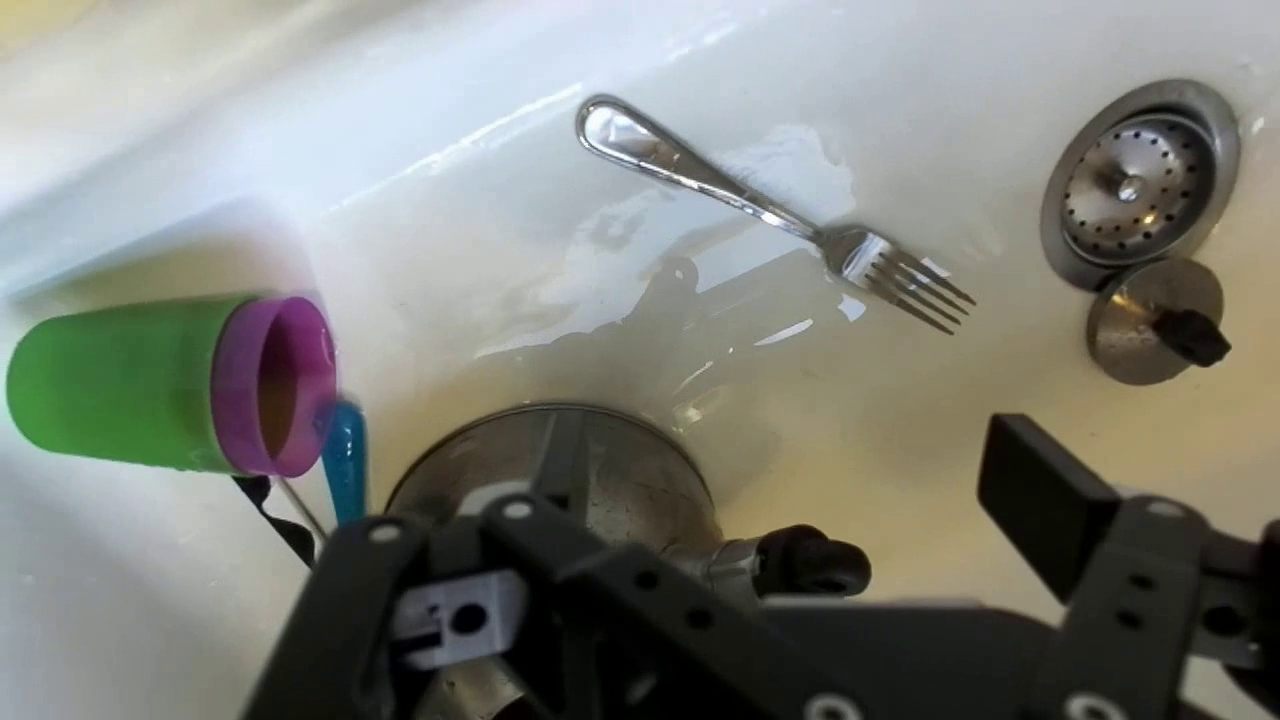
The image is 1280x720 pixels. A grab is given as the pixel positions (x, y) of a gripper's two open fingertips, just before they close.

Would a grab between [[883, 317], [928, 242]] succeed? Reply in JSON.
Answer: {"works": true}

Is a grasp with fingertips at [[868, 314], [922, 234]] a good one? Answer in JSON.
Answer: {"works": true}

